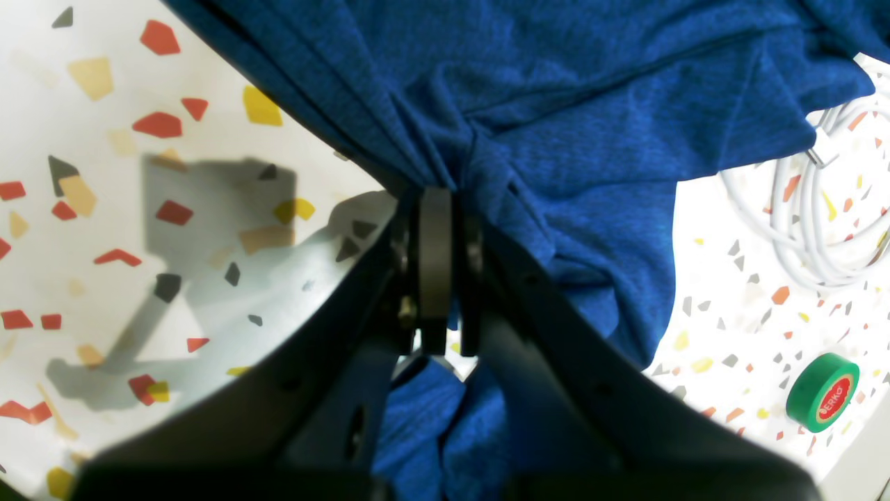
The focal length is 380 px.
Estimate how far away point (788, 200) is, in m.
0.19
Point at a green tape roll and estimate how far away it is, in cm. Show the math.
Location: (823, 392)
Edges: (800, 424), (845, 358)
Span in pixels = √((845 − 800)² + (424 − 358)²) = 80 px
Physical span ≈ 5.2 cm
Distance = focal length × physical span ÷ span in pixels = 380 × 5.2 ÷ 80 = 24.7 cm
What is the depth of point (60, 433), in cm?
12.9
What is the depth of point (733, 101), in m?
0.14
